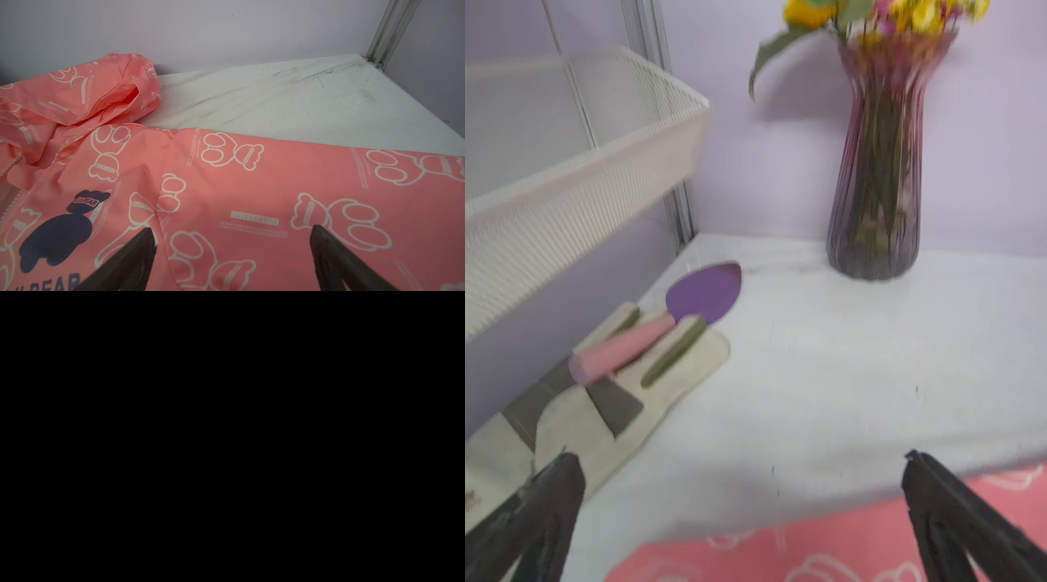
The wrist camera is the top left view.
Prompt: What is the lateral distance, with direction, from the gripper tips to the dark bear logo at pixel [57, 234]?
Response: left by 14cm

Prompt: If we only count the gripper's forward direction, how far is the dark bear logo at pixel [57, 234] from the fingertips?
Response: 2cm

